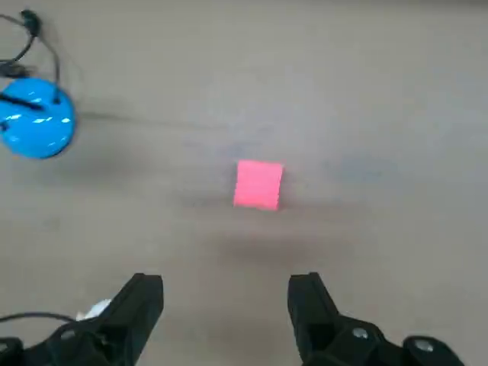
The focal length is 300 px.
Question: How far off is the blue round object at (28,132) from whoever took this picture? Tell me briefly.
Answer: Depth: 49.6 centimetres.

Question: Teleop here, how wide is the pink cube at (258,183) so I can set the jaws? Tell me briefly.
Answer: Maybe 6.0 centimetres.

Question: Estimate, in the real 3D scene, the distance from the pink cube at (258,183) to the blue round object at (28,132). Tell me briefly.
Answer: Looks like 40.5 centimetres.

